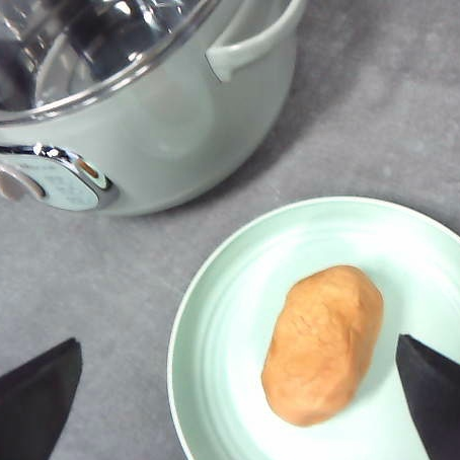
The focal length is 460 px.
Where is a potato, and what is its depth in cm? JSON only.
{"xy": [328, 323], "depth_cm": 23.6}
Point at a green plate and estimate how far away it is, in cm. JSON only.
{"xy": [446, 298], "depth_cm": 27.2}
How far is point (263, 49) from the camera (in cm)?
24.1
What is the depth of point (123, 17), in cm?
40.2
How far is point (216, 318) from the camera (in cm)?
30.7
